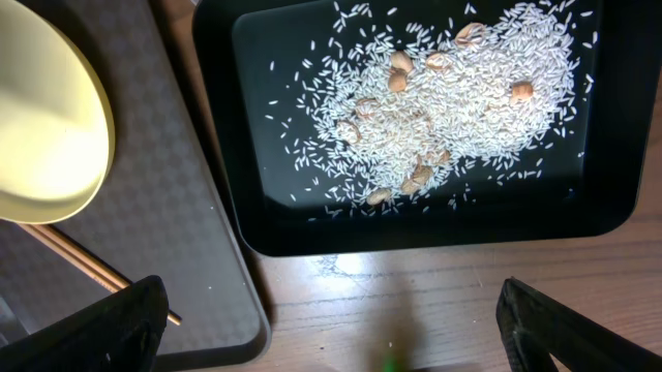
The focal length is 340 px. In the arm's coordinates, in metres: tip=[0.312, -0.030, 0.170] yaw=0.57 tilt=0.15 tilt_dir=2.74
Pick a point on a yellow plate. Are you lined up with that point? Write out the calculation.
Yellow plate: pixel (56, 117)
Going straight down, the gripper lands at: (348, 159)
Offset right in the image ≈ -0.245 m
Offset up in the image ≈ 0.031 m
Image right, in the arm's axes = (cos(yaw), sin(yaw)) = (cos(0.57), sin(0.57)) = (0.842, 0.540)
Image up, in the arm's axes = (-sin(yaw), cos(yaw)) = (-0.540, 0.842)
Move = offset right × image right + offset up × image up = -0.245 × (0.842, 0.540) + 0.031 × (-0.540, 0.842) = (-0.223, -0.106) m
Goal = tip + move = (0.312, -0.030) + (-0.223, -0.106) = (0.089, -0.136) m
Length of the move = √((-0.223)² + (-0.106)²) = 0.247 m
Lined up (within 0.02 m)? 0.247 ≥ 0.02, so no
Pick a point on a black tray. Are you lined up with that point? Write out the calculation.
Black tray: pixel (575, 203)
Going straight down, the gripper lands at: (348, 159)
Offset right in the image ≈ 0.176 m
Offset up in the image ≈ -0.028 m
Image right, in the arm's axes = (cos(yaw), sin(yaw)) = (cos(0.57), sin(0.57)) = (0.842, 0.540)
Image up, in the arm's axes = (-sin(yaw), cos(yaw)) = (-0.540, 0.842)
Move = offset right × image right + offset up × image up = 0.176 × (0.842, 0.540) + (-0.028) × (-0.540, 0.842) = (0.163, 0.071) m
Goal = tip + move = (0.312, -0.030) + (0.163, 0.071) = (0.475, 0.041) m
Length of the move = √(0.163² + 0.071²) = 0.178 m
Lined up (within 0.02 m)? 0.178 ≥ 0.02, so no
